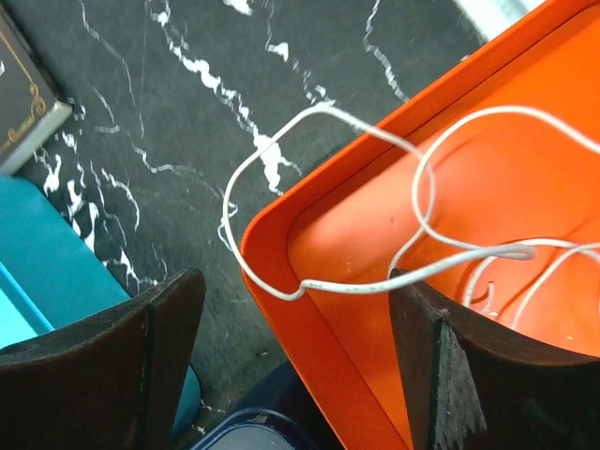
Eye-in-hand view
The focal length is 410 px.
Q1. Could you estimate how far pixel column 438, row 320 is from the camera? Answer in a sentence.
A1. The estimated depth of pixel column 438, row 320 from the camera is 4 inches.

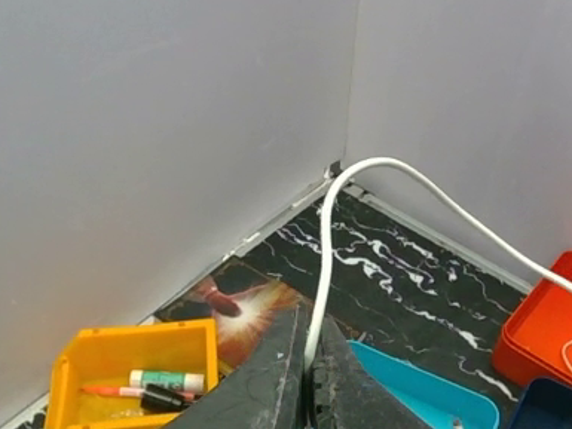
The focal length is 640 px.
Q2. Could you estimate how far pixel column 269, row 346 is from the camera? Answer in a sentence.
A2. The estimated depth of pixel column 269, row 346 from the camera is 5 inches.

